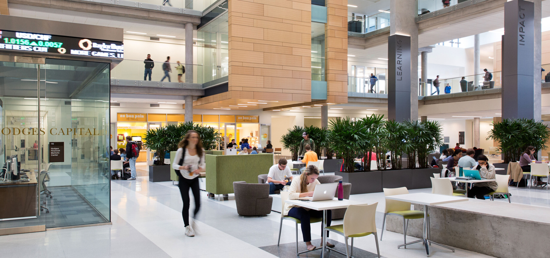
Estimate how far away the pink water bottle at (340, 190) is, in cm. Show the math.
Opposite edges: (340, 180), (340, 200)
Real size: about 25.0 cm
Size in the image = 200 - 180 = 20 px
Focal length: about 390 px
Depth = focal length * real size / size in the image = 390 * 25.0 / 20 = 487.5 cm
